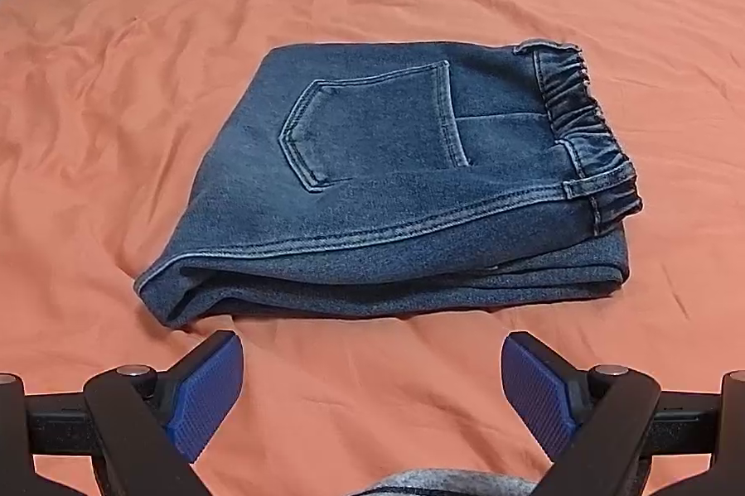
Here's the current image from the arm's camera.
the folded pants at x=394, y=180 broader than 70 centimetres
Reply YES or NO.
NO.
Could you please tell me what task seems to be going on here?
Folding laundry
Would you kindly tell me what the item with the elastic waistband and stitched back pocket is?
A pair of jeans
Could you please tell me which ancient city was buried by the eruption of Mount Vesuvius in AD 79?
The Roman city of Pompeii was buried by the eruption of Mount Vesuvius in AD 79.
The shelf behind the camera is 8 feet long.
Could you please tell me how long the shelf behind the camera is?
8 feet
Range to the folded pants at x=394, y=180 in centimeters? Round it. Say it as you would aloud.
Forty-two centimetres.
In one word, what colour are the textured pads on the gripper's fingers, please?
Blue
